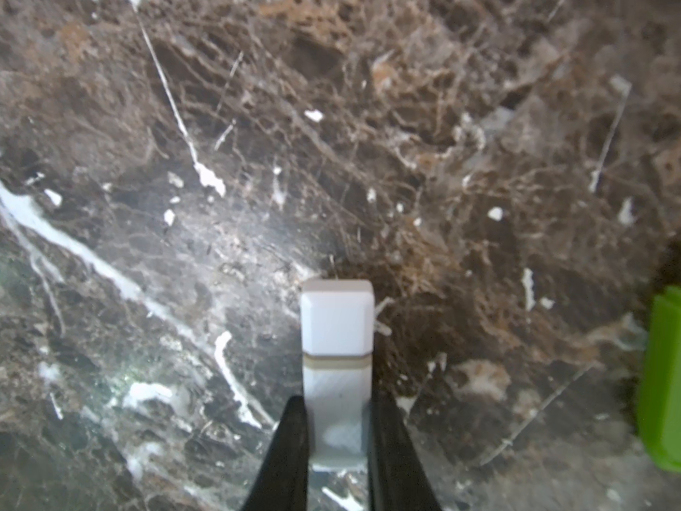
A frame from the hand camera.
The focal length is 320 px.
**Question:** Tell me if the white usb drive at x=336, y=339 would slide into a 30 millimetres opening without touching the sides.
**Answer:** Yes

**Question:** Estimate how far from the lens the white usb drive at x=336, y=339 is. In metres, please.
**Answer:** ~0.082 metres

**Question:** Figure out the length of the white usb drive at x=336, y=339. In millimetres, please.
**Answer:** ~52 millimetres

